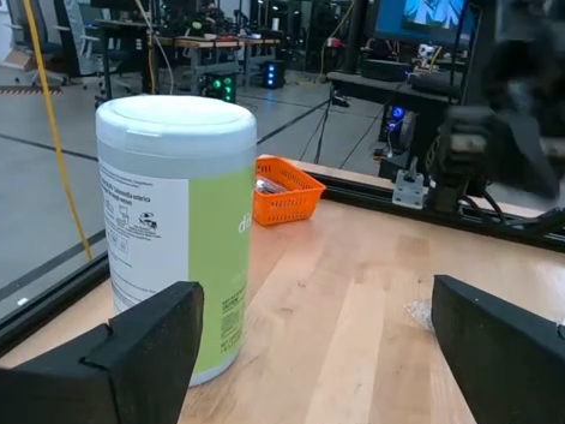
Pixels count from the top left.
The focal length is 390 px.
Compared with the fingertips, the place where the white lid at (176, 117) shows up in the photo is higher.
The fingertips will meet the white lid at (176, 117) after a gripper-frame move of 3 inches left, 1 inch up and 6 inches forward.
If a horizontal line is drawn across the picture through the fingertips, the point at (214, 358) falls below it.
